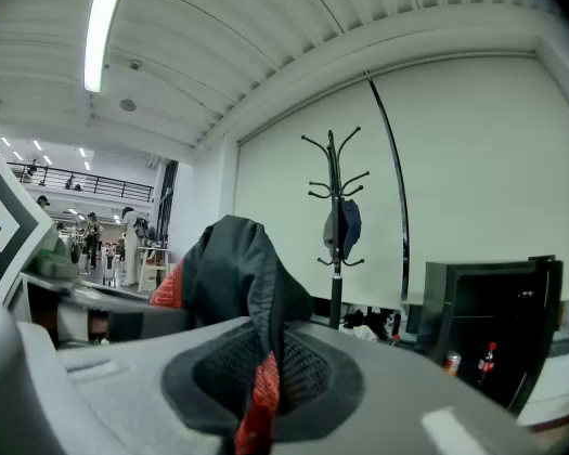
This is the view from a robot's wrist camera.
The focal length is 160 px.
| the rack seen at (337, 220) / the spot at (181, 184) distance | 3.49 m |
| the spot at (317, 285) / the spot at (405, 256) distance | 0.63 m |
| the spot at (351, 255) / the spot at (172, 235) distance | 3.45 m |
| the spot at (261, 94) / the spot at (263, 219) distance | 1.38 m |
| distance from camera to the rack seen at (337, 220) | 0.75 m |
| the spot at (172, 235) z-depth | 3.03 m |
